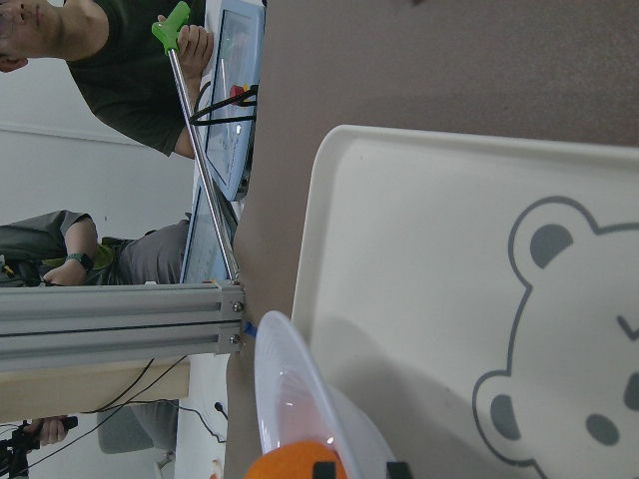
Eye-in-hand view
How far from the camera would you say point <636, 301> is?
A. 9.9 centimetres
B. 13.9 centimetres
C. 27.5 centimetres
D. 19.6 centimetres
B. 13.9 centimetres
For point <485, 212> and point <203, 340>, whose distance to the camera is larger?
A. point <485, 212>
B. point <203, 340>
B. point <203, 340>
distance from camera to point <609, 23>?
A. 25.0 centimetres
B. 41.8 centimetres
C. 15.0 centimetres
C. 15.0 centimetres
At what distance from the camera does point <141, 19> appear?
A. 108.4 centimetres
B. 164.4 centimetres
A. 108.4 centimetres
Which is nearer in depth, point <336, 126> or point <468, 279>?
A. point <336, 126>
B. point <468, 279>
B. point <468, 279>
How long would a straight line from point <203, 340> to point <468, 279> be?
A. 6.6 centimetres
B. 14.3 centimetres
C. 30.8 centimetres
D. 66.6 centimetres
C. 30.8 centimetres
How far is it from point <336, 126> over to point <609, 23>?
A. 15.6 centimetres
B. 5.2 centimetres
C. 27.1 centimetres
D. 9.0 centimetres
A. 15.6 centimetres
